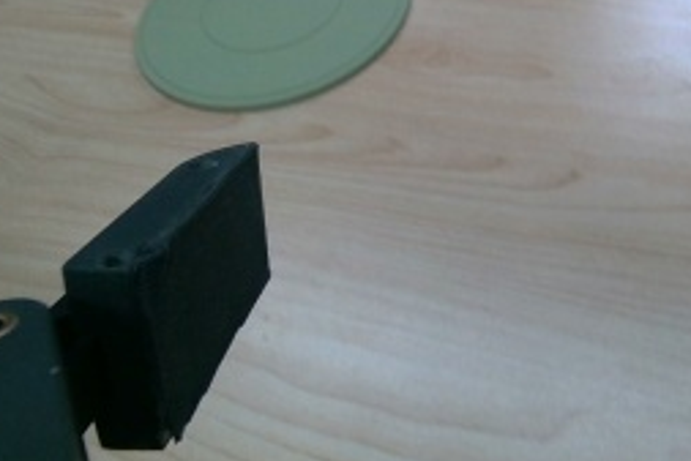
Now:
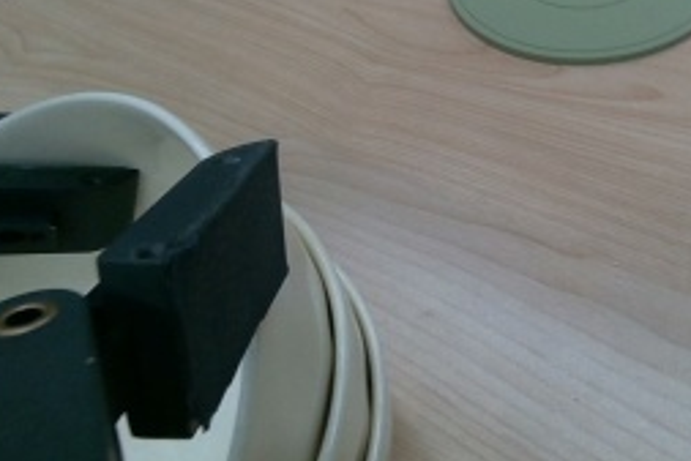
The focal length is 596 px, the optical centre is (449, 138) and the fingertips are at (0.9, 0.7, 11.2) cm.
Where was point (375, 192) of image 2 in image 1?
[31, 280]
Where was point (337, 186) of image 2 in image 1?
out of view
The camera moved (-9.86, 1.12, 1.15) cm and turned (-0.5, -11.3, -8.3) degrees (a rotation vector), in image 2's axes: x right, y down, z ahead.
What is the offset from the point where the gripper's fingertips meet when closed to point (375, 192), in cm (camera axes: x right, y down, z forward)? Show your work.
In image 1: (31, 280)
Lens distortion: small
With the camera's turn undone = (31, 280) rotated by (0.5, 11.3, 8.3) degrees = (174, 212)
Parallax in x = 174 - 375 = -201 px
Pixels from centre = 174 - 449 = -275 px
Depth = (focal length × move right - pixels from centre × move ahead) / parallax = (596 × (-9.86) - (-275) × 1.15) / (-201) = (-5876.56 - (-316.25)) / (-201) = -5560.31 / (-201) = 27.7 cm
Right of the camera = (x - centre x) × depth / focal length = (375 - 449) × 27.7 / 596 = -3.4 cm
Down from the camera = (y - centre y) × depth / focal length = (192 - 138) × 27.7 / 596 = 2.5 cm
Offset = (right, down, depth) - fingertips = (-3.4, 2.5, 27.7) - (0.9, 0.7, 11.2) = (-4.3, 1.8, 16.5) cm
Between the fingers? no
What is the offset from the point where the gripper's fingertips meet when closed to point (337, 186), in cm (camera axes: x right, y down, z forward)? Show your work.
In image 1: out of view, so can't triangulate
Depth ≈ 27.4 cm
Right of the camera = (x - centre x) × depth / focal length = (337 - 449) × 27.4 / 596 = -5.1 cm
Down from the camera = (y - centre y) × depth / focal length = (186 - 138) × 27.4 / 596 = 2.2 cm
Offset = (right, down, depth) - fingertips = (-5.1, 2.2, 27.4) - (0.9, 0.7, 11.2) = (-6.0, 1.5, 16.2) cm
Between the fingers? no
